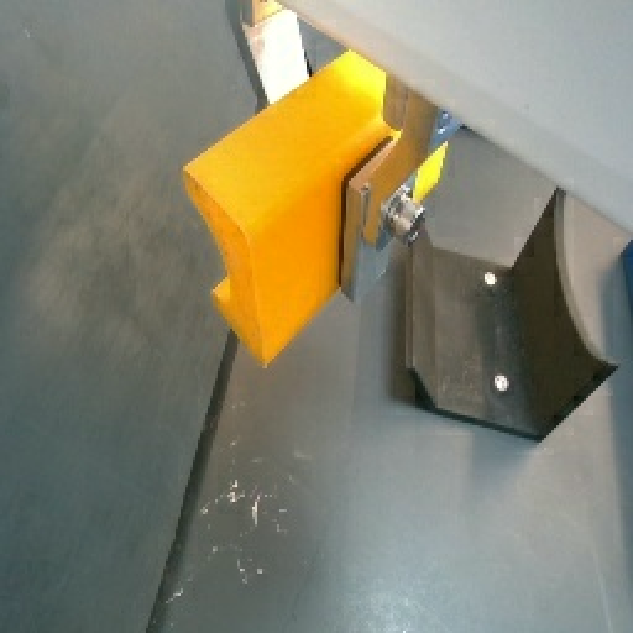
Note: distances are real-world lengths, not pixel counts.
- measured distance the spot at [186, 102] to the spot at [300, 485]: 22.2 centimeters
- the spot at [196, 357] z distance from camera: 24.3 centimeters
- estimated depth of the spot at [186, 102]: 28.8 centimeters
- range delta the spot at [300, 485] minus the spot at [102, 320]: 3.3 centimeters
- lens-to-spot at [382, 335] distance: 29.5 centimeters
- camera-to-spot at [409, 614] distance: 21.0 centimeters
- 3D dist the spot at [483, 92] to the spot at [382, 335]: 23.3 centimeters
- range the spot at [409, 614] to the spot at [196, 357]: 16.6 centimeters
